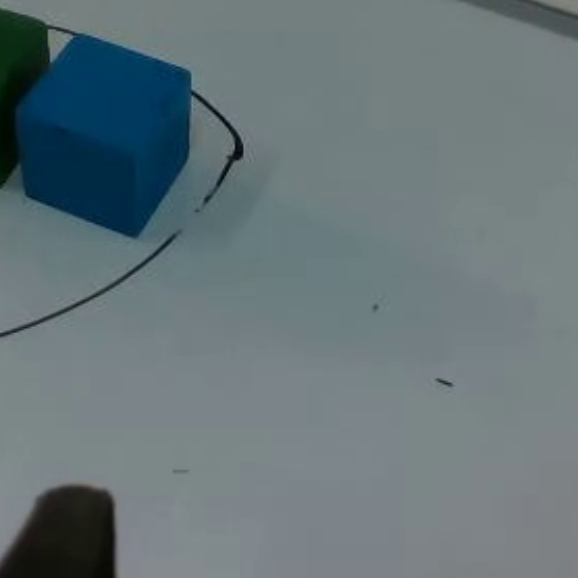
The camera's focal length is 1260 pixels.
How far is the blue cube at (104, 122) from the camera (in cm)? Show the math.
Physical span ≈ 6.6 cm
Edge pixels: (73, 213), (130, 50)
Apparent span = √((130 − 73)² + (213 − 50)²) = 173 px
Depth = focal length × physical span ÷ apparent span = 1260 × 6.6 ÷ 173 = 48.1 cm
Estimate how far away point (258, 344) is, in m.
0.457
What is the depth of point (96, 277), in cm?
47.6
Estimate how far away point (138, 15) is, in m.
0.577
